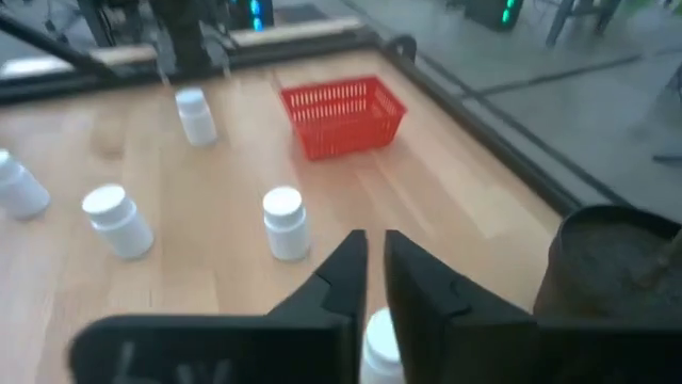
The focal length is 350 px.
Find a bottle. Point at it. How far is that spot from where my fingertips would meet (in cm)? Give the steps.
Where the fingertips would meet: pixel (373, 252), depth ~ 10.9 cm
Bottle: pixel (117, 220), depth ~ 32.4 cm
Forward = object depth - fingertip depth = 32.4 - 10.9 = 21.5 cm
Right of the fingertips ~ -22.0 cm
Down from the fingertips ~ 0.7 cm
Total distance = sqrt(forward**2 + right**2 + down**2) = sqrt(21.5**2 + (-22.0)**2 + 0.7**2) = 30.8 cm
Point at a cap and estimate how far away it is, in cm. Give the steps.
Position in the image: (282, 201)
Opposite edges: (265, 209), (301, 203)
Size in pixels = sqrt((301 - 265)**2 + (209 - 203)**2) = 36 px
Physical size ~ 3.4 cm
Distance = focal length * physical size / size in pixels = 350 * 3.4 / 36 = 33.1 cm
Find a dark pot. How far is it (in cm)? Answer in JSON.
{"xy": [610, 240], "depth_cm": 26.8}
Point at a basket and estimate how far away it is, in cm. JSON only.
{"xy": [346, 112], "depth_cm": 54.7}
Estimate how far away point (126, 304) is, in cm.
32.2
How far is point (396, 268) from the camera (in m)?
0.082
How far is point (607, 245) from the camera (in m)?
0.264
